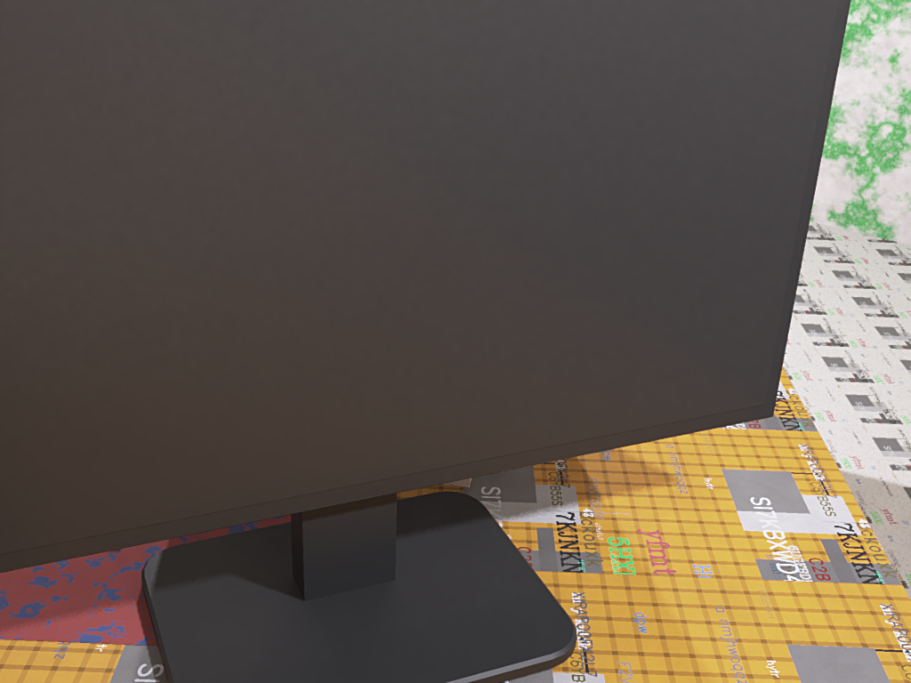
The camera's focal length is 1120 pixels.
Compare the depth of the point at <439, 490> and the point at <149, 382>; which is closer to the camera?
the point at <149, 382>
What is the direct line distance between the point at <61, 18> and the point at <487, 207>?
218 mm
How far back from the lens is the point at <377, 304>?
561 mm
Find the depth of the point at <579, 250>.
596 mm
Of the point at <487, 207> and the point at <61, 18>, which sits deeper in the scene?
the point at <487, 207>
